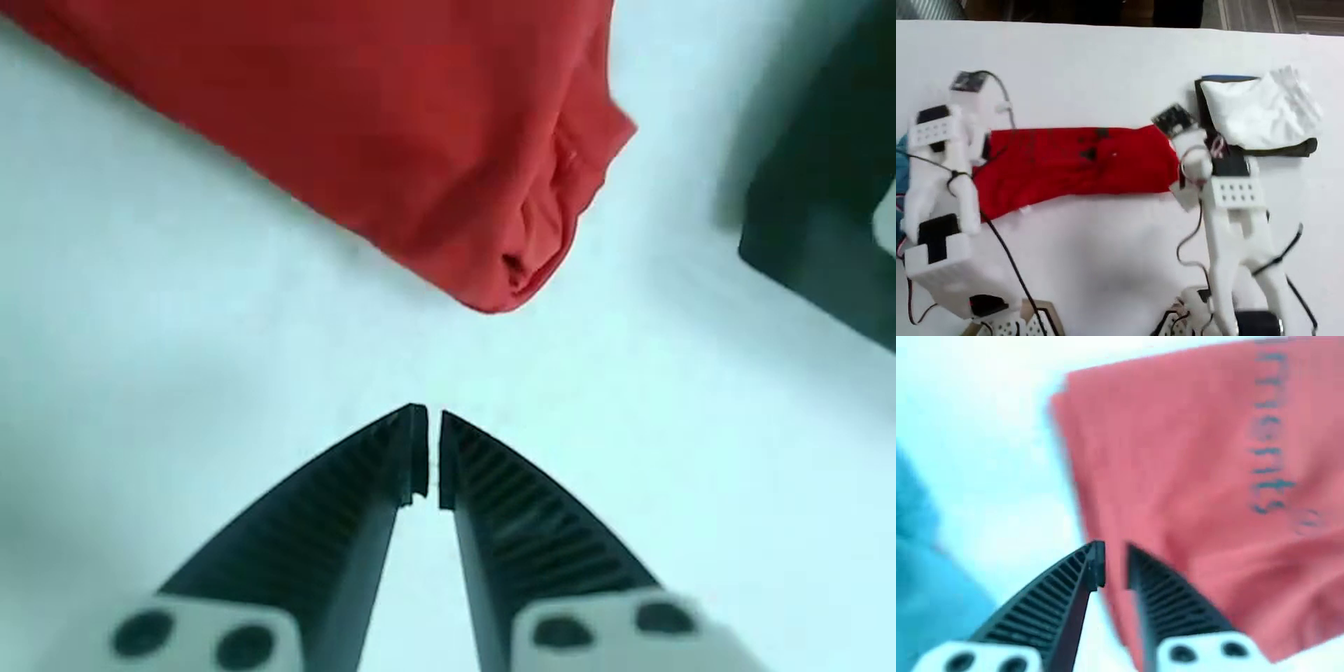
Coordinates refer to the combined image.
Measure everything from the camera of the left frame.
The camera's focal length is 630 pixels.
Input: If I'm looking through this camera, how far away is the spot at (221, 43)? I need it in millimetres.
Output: Depth: 152mm.
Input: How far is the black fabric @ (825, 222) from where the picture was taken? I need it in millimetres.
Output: I'd say 154mm.
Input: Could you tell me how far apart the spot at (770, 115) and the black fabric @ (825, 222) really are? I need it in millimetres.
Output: I get 41mm.
